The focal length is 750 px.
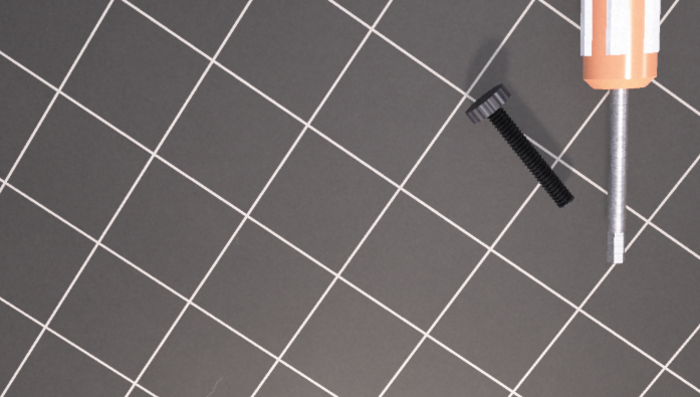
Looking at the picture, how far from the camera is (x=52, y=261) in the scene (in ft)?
0.837

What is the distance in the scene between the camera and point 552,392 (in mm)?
261

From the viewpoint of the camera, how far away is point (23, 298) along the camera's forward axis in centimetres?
25.8

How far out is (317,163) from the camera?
24.7 centimetres

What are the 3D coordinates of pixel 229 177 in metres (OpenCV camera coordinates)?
(-0.040, -0.007, 0.248)

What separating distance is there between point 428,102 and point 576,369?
105mm

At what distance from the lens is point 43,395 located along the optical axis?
0.869 feet

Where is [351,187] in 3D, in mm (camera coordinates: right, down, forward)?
(0, -4, 248)

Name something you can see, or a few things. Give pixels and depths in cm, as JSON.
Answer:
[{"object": "screwdriver", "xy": [619, 60], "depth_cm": 21.8}, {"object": "bolt", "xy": [518, 142], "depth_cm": 23.5}]

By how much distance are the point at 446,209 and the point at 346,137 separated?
4.1cm

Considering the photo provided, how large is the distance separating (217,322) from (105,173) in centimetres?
6.3

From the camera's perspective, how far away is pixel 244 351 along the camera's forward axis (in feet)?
0.853

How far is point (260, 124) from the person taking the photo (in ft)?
0.803

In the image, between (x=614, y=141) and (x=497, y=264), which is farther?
(x=497, y=264)

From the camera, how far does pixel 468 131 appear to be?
0.800 ft

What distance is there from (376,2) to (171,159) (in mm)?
83
